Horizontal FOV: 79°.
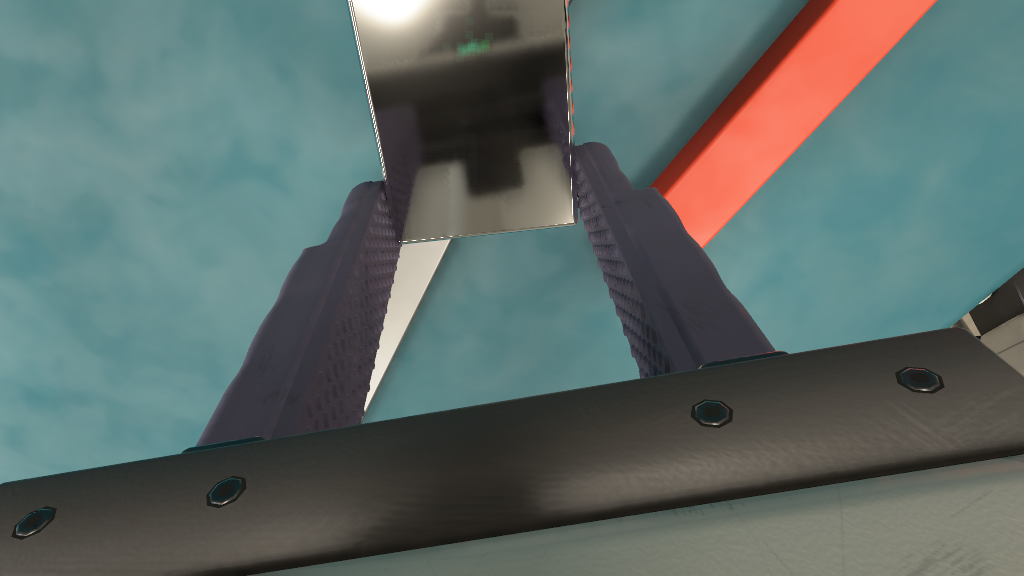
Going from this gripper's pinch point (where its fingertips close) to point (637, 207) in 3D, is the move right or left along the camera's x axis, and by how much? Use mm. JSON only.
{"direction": "right", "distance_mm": 39}

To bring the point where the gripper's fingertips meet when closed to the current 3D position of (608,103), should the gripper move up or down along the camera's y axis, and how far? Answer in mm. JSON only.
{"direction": "up", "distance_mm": 42}

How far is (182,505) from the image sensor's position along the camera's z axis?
74 mm

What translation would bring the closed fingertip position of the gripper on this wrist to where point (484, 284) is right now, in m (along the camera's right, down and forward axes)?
(-0.003, 0.029, 0.075)

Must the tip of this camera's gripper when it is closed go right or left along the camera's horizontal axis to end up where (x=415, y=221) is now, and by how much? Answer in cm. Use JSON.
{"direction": "left", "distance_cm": 2.2}

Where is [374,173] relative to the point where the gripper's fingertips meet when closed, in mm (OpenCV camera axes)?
(-47, -16, 46)

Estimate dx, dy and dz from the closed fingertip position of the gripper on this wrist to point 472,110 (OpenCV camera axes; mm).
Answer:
(-2, -22, -24)

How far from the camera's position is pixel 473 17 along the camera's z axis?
169mm

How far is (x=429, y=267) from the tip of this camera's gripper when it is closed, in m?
0.07

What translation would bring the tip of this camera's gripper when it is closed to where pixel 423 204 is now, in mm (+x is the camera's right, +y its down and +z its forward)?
(-19, 4, -10)

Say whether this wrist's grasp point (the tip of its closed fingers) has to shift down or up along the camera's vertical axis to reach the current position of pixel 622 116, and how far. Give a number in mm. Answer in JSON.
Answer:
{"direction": "up", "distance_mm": 38}

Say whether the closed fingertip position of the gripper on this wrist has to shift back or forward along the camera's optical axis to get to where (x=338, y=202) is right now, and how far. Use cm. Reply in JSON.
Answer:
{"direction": "forward", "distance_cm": 5.2}

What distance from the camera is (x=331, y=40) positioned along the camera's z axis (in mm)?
226

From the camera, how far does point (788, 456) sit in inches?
2.58

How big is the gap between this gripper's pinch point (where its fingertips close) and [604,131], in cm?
7.1

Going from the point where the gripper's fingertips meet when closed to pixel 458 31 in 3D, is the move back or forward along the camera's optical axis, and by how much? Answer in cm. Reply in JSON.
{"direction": "back", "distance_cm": 3.5}

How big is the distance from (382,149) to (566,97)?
2.23 inches

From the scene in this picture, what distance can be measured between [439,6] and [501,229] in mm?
68

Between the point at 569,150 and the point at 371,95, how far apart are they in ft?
0.20

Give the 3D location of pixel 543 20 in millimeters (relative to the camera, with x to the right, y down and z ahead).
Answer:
(9, -74, 171)
